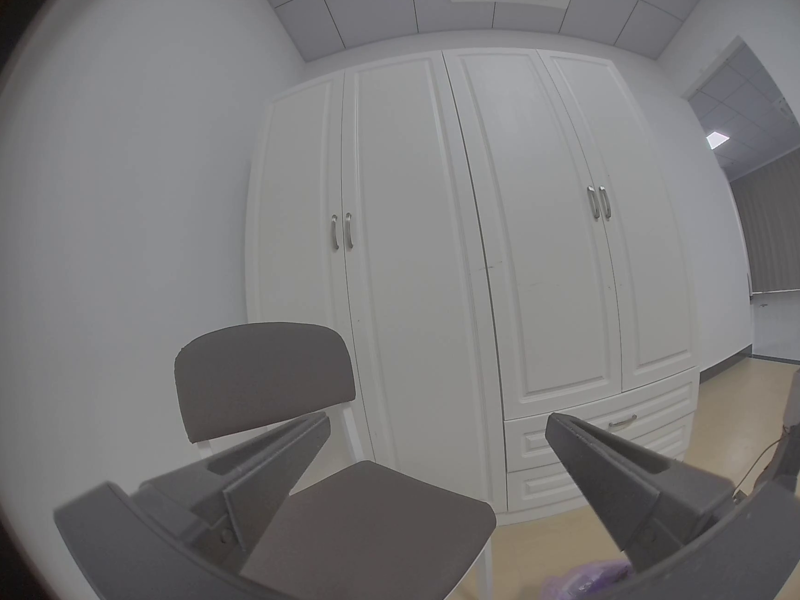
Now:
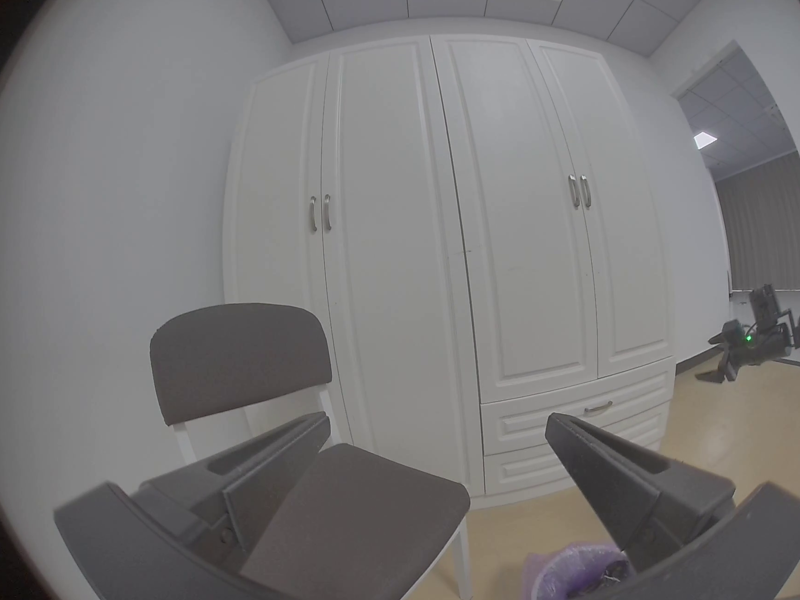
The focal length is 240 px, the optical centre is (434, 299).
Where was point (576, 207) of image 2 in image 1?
[596, 218]
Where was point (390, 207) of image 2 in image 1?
[410, 225]
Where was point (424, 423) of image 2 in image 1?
[447, 440]
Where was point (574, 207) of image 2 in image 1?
[594, 219]
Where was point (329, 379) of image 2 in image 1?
[352, 397]
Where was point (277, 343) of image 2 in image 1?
[301, 362]
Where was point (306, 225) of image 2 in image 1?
[328, 243]
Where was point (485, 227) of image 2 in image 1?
[506, 242]
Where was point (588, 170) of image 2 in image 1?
[606, 180]
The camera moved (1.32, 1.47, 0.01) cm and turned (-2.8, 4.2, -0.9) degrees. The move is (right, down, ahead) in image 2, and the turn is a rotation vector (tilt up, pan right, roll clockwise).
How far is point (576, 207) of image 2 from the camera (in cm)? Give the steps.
Match in image 1: (596, 218)
Lens distortion: too large to triangulate
Depth by eye ≈ 65.4 cm
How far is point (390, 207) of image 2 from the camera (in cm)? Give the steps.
Match in image 1: (410, 225)
Lens distortion: small
Corrected for the turn = (410, 225) rotated by (2.8, -4.2, 0.9) degrees = (393, 211)
Parallax in y = 211 − 207 = 4 px, too small to triangulate
Depth by eye ≈ 64.8 cm
